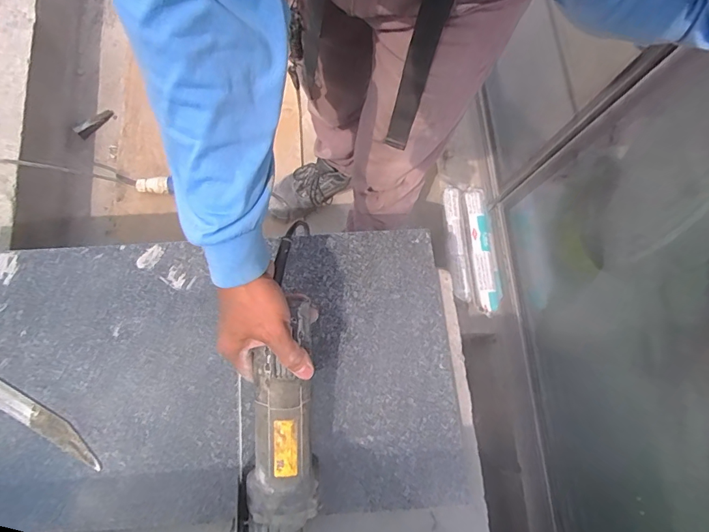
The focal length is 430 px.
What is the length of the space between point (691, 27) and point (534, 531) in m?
0.943

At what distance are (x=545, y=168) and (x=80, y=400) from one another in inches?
31.50

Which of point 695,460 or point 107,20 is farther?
point 107,20

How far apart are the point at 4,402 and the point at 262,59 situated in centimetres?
49.5

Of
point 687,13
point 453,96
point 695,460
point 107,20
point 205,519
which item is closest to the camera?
point 687,13

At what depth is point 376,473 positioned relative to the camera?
1.635 feet

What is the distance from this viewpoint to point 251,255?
14.43 inches

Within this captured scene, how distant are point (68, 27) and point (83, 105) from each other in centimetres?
23.4

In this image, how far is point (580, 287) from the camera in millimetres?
878

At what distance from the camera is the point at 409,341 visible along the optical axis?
21.13 inches

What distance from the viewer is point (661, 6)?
22.3 cm

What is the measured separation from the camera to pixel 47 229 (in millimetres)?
1043

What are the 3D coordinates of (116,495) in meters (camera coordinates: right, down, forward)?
(-0.268, 0.260, 0.460)

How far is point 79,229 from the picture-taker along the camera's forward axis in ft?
3.771

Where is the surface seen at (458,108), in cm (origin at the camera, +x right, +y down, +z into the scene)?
(13.7, -21.1, 59.1)

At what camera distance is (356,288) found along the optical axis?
0.545m

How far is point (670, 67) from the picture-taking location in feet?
1.733

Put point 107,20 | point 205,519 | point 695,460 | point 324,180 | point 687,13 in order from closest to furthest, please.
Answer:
1. point 687,13
2. point 205,519
3. point 695,460
4. point 324,180
5. point 107,20

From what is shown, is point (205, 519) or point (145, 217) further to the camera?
point (145, 217)

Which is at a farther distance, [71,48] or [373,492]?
[71,48]

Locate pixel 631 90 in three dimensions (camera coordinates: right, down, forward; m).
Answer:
(0.352, -0.224, 0.587)

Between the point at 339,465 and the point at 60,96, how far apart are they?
50.56 inches

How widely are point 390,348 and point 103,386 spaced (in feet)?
1.143
